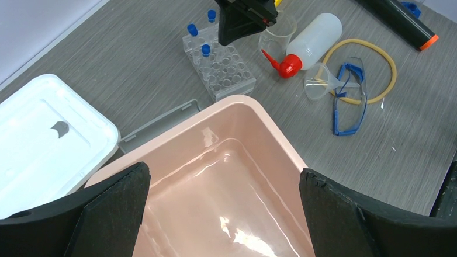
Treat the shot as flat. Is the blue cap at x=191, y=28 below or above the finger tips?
Above.
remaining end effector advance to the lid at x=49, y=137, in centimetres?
16.9 cm.
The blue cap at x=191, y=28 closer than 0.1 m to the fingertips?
No.
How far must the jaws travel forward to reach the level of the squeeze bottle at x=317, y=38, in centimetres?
34.1 cm.
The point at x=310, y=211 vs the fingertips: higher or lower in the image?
Lower.
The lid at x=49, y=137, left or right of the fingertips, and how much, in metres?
0.271 m left.
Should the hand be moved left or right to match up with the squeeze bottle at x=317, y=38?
Right.
